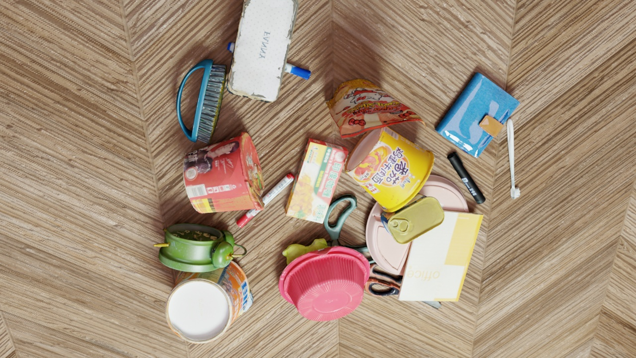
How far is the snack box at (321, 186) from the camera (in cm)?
86.7
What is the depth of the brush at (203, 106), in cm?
76.2
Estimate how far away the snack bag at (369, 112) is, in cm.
73.5
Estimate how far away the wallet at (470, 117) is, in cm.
86.3
